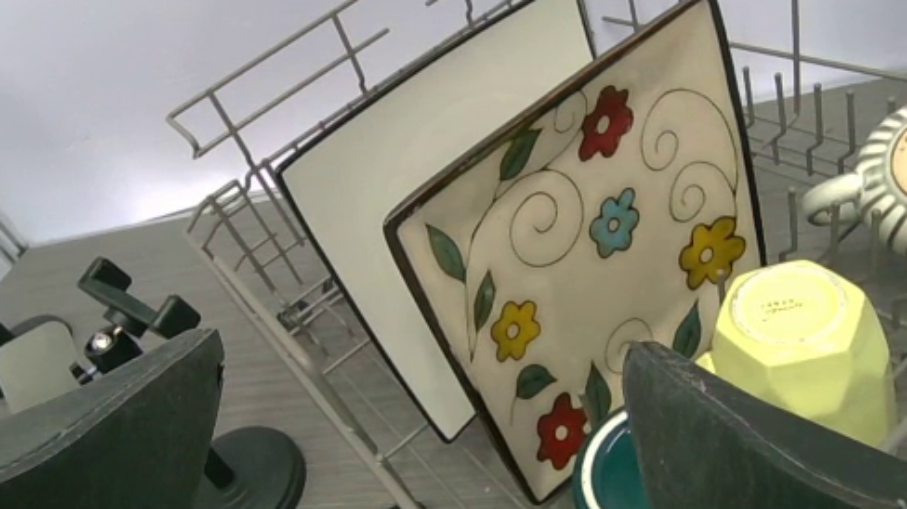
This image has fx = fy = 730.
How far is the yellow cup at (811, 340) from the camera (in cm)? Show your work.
True size: about 7.7 cm
Opposite edges: (725, 303), (892, 376)
Size in pixels = sqrt((892 - 725)^2 + (376 - 303)^2) = 182 px
Distance = focal length * true size / size in pixels = 730 * 7.7 / 182 = 30.9 cm
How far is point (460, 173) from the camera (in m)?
0.32
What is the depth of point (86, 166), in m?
0.96
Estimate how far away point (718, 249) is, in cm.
43.4
